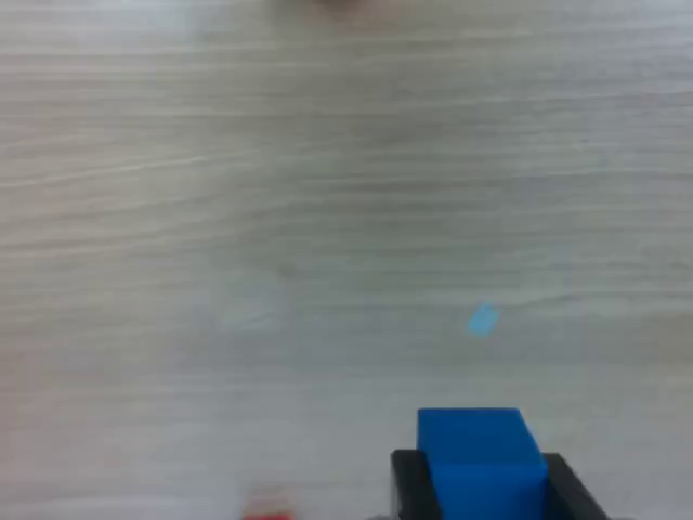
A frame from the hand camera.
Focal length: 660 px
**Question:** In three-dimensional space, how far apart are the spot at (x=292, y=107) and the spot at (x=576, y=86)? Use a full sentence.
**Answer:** Going straight from the spot at (x=292, y=107) to the spot at (x=576, y=86) covers 10.8 cm.

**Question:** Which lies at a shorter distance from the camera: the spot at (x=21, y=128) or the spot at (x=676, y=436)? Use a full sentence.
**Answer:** Out of the spot at (x=21, y=128) and the spot at (x=676, y=436), closest to the camera is the spot at (x=21, y=128).

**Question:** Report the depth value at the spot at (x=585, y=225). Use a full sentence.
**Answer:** The camera is separated from the spot at (x=585, y=225) by 27.5 cm.

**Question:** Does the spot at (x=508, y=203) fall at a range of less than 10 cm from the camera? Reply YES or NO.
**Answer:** NO

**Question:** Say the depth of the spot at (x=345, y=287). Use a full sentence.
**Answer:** The spot at (x=345, y=287) appears at a camera distance of 28.4 cm.

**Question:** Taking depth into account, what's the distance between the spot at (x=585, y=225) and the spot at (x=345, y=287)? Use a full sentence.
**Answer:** distance from the spot at (x=585, y=225) to the spot at (x=345, y=287) is roughly 10.2 cm

